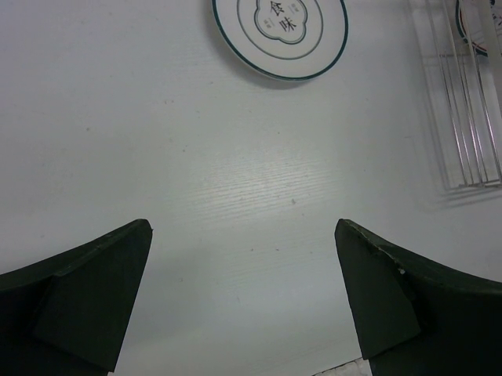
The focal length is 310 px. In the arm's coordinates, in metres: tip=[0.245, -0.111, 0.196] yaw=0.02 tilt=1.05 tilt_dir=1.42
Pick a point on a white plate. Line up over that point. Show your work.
White plate: pixel (290, 39)
Where the gripper would land: (198, 230)
Gap right in the image ≈ 0.107 m
Gap up in the image ≈ 0.235 m
Image right, in the arm's axes = (cos(yaw), sin(yaw)) = (cos(0.02), sin(0.02)) = (1.000, 0.020)
Image up, in the arm's axes = (-sin(yaw), cos(yaw)) = (-0.020, 1.000)
Move = gap right * image right + gap up * image up = 0.107 * (1.000, 0.020) + 0.235 * (-0.020, 1.000) = (0.102, 0.237) m
Goal = tip + move = (0.245, -0.111) + (0.102, 0.237) = (0.347, 0.126) m
Length of the move = sqrt(0.102^2 + 0.237^2) = 0.258 m
Lined up before moving (within 0.02 m)? 0.258 >= 0.02, so no
